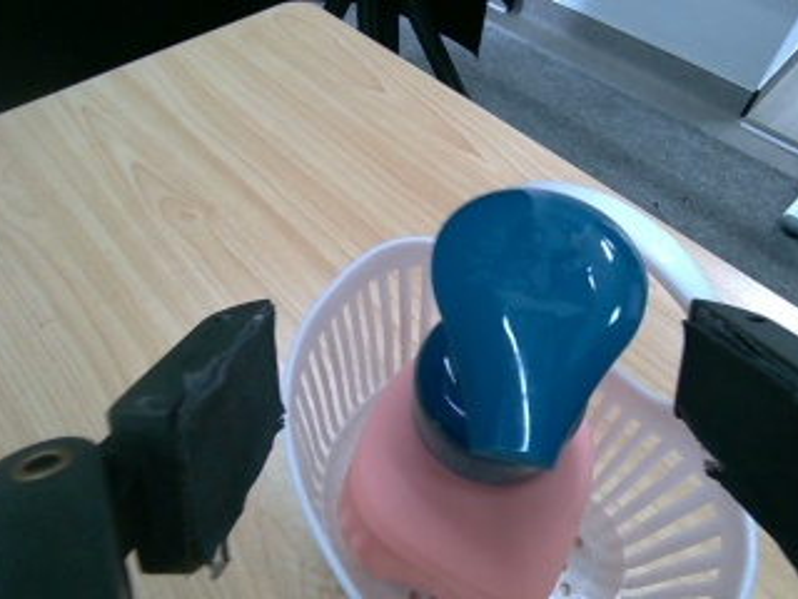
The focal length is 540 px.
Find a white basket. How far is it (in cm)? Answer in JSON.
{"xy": [664, 542], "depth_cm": 17.2}
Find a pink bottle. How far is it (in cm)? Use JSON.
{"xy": [470, 475], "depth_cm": 11.5}
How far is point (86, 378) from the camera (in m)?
0.251
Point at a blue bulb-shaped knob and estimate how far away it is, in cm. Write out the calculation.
Location: (539, 280)
Edge pixels: (435, 292), (602, 376)
Span in the image = √((602 − 435)² + (376 − 292)²) = 187 px
True span ≈ 2.6 cm
Depth = focal length × true span / span in the image = 540 × 2.6 / 187 = 7.5 cm
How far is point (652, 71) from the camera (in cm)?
145.1
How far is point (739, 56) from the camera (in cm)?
129.6
